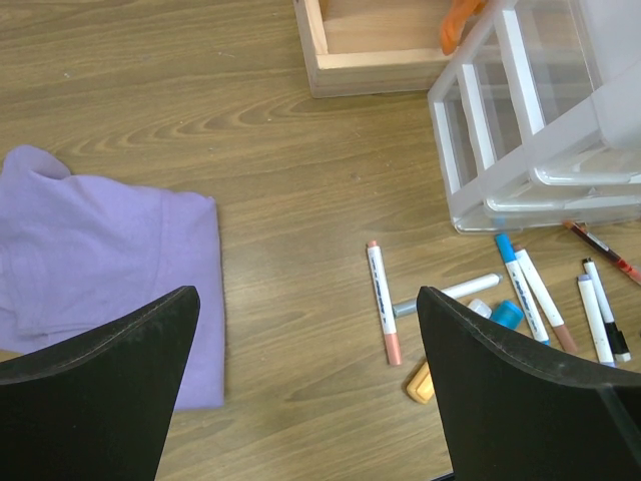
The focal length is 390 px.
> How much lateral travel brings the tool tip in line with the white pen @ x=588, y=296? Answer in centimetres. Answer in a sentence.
To be in line with the white pen @ x=588, y=296, the fingertips should slide 29 cm right.
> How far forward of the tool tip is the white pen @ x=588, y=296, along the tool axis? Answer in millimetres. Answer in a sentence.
In the pointing direction, the distance still to close between the jaws and the white pen @ x=588, y=296 is 144 mm.
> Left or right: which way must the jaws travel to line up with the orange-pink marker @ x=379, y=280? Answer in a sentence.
In this image, the orange-pink marker @ x=379, y=280 sits on the gripper's right.
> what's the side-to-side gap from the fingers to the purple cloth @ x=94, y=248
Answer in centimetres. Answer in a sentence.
Lining my fingers up with the purple cloth @ x=94, y=248 takes a sideways move of 19 cm left.
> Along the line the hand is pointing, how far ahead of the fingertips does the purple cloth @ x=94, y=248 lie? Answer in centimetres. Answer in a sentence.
Along the tool axis, the purple cloth @ x=94, y=248 sits beyond the tool tip by 13 cm.
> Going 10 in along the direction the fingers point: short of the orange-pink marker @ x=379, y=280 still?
no
